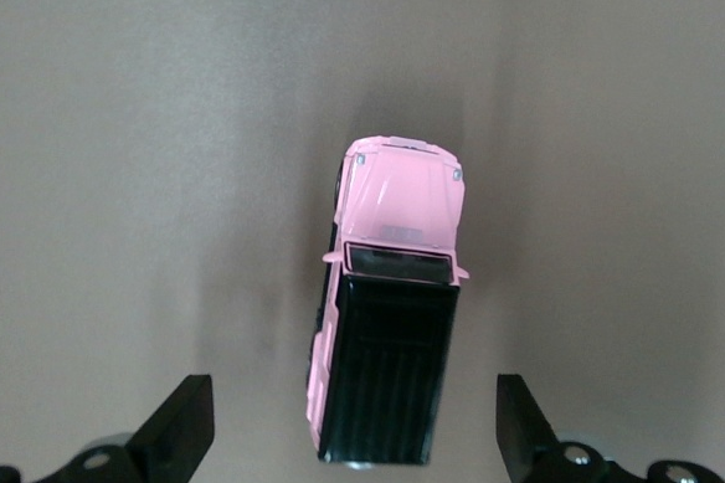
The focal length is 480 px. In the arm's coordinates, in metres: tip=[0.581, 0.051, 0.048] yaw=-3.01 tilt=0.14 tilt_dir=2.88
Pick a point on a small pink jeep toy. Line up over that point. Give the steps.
Small pink jeep toy: at (389, 319)
Going straight down, the gripper lands at: (354, 375)
Offset right in the image ~ 0.013 m
Offset up in the image ~ 0.020 m
Image right, in the arm's axes = (cos(yaw), sin(yaw)) = (cos(-3.01), sin(-3.01)) = (-0.991, -0.131)
Image up, in the arm's axes = (-sin(yaw), cos(yaw)) = (0.131, -0.991)
Move = offset right * image right + offset up * image up = 0.013 * (-0.991, -0.131) + 0.020 * (0.131, -0.991) = (-0.010, -0.022) m
Target = tip + move = (0.581, 0.051) + (-0.010, -0.022) = (0.571, 0.029) m
Length of the move = sqrt((-0.010)**2 + (-0.022)**2) = 0.024 m
Lined up already (within 0.02 m)? 0.024 >= 0.02, so no
